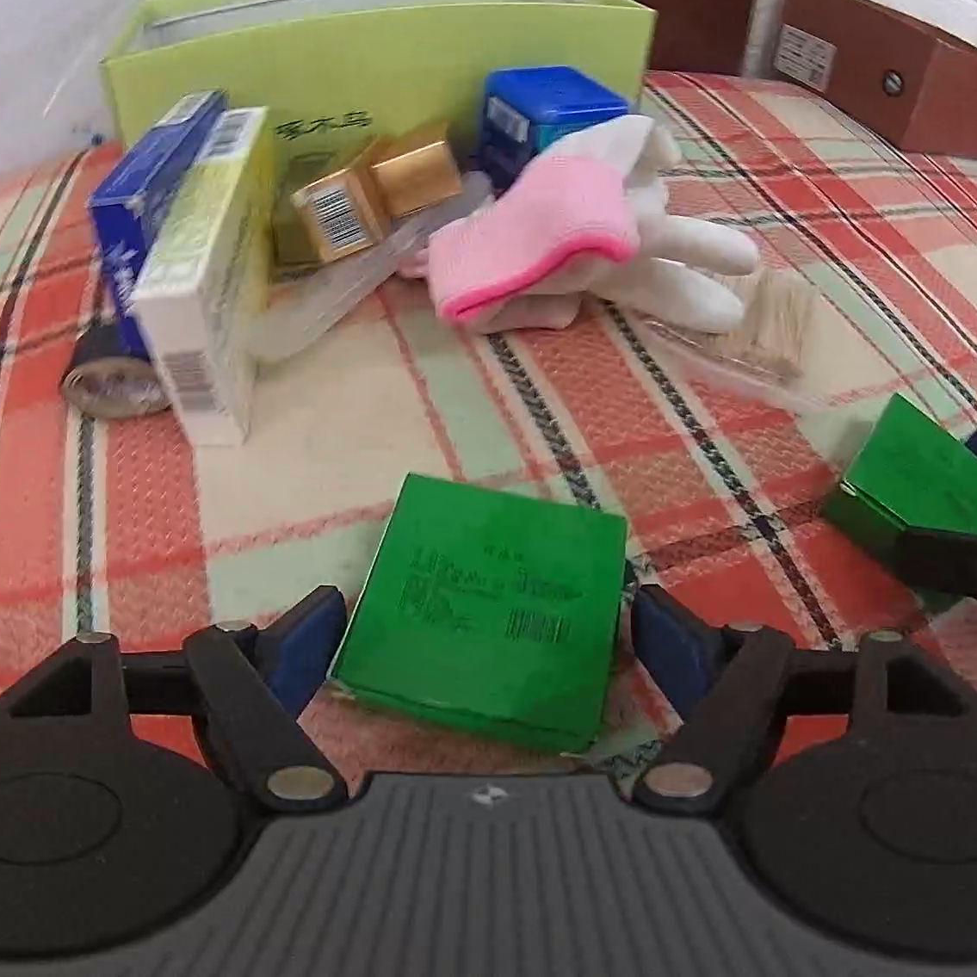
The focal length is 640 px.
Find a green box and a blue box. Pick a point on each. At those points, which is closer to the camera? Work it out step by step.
Green box: pixel (489, 605), depth: about 13.6 cm
Blue box: pixel (532, 108), depth: about 25.2 cm
Comparison: 13.6 < 25.2
Answer: green box
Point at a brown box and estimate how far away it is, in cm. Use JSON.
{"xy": [924, 89], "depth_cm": 36.2}
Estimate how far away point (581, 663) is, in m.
0.13
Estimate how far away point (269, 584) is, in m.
0.16
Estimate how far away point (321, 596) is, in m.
0.13
